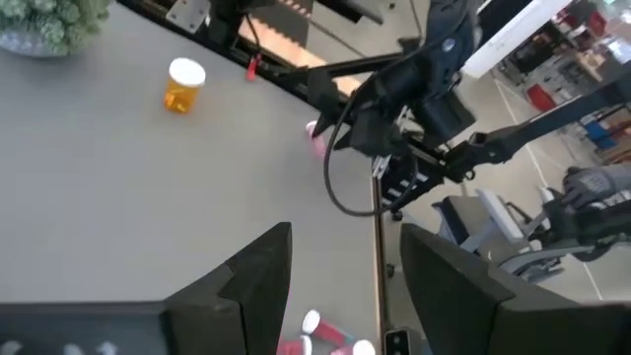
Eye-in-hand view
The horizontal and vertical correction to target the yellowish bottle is 185 mm left and 45 mm up.
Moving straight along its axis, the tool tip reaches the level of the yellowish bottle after 348 mm.
